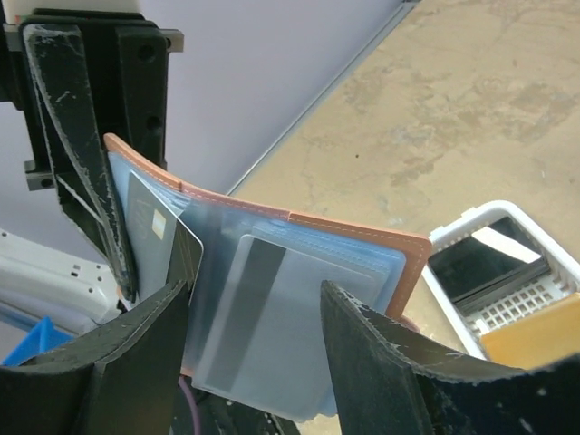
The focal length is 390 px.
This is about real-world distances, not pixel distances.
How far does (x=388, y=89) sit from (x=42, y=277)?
0.575 m

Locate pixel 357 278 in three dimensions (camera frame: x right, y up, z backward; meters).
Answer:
(0.025, -0.023, -0.148)

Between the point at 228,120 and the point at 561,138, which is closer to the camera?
the point at 561,138

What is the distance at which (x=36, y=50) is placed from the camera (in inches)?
6.04

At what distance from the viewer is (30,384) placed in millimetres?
42

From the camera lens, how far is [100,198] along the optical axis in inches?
6.78

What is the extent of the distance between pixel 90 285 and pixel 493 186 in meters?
0.479

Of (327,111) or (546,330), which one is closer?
(546,330)

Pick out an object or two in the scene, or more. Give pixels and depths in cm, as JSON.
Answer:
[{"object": "striped card", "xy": [281, 267], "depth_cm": 14.9}]

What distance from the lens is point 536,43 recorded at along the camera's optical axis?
1.771 feet

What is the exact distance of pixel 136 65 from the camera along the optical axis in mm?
175

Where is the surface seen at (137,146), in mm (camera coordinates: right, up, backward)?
(-74, 34, -185)

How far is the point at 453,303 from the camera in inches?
14.82

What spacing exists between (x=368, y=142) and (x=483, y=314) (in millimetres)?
318

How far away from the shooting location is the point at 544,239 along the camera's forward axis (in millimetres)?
353

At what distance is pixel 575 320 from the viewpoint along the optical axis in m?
0.315

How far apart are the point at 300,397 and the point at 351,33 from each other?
2.663ft

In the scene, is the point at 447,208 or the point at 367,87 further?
the point at 367,87
